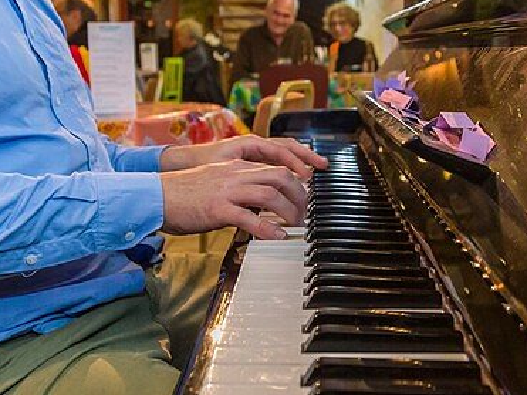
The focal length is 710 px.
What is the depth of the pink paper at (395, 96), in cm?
172.2
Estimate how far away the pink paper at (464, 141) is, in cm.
107.6
